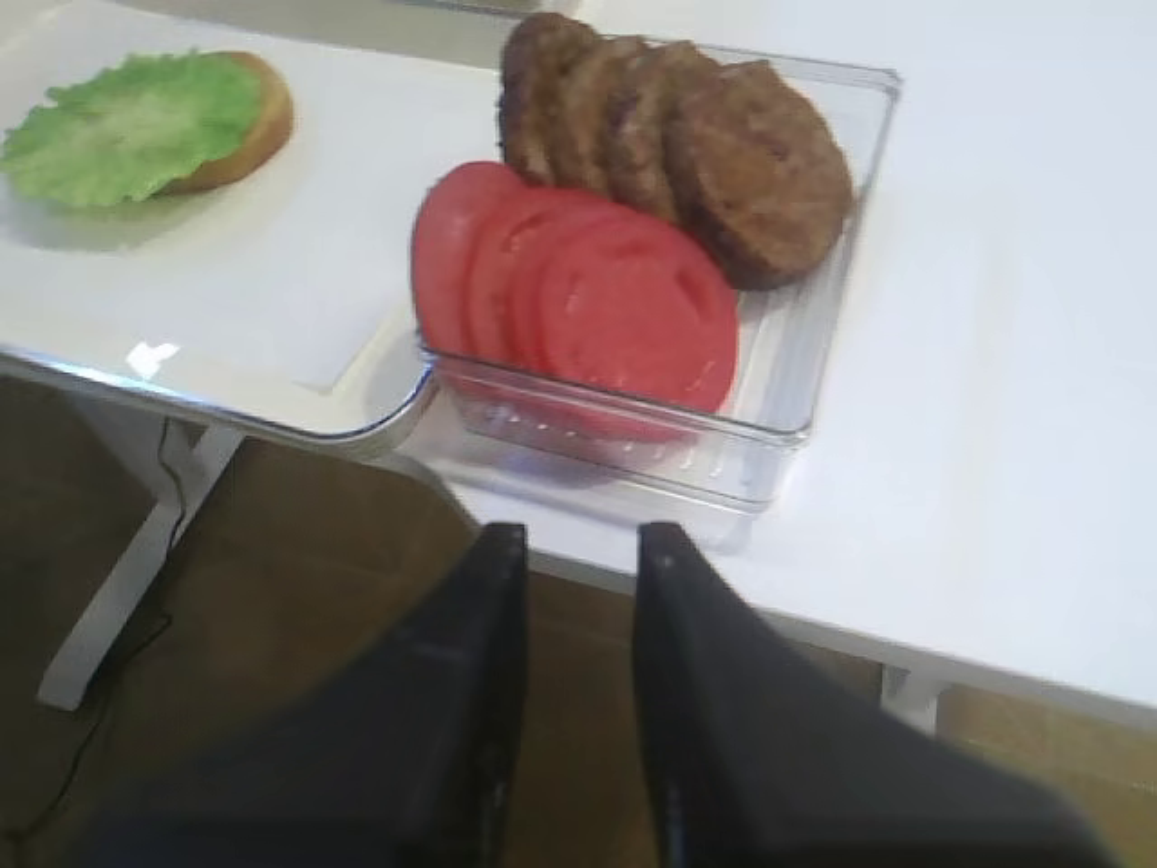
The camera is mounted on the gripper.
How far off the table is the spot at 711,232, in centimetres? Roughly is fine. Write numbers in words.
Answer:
four centimetres
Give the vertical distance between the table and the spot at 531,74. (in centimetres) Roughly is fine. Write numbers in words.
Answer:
seven centimetres
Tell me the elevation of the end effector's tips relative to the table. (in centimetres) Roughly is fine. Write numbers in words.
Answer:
fifteen centimetres
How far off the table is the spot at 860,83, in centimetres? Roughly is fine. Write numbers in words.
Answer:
four centimetres
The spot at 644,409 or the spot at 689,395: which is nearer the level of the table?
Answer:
the spot at 689,395
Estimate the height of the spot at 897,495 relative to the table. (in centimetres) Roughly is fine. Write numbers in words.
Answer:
zero centimetres
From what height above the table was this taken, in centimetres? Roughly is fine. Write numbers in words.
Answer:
twenty-seven centimetres
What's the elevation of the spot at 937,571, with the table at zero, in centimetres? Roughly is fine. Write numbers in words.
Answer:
zero centimetres
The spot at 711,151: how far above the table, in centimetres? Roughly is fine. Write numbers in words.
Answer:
five centimetres
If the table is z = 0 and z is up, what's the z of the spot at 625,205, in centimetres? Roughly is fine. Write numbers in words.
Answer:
four centimetres
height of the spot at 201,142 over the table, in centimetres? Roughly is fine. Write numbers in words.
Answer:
two centimetres
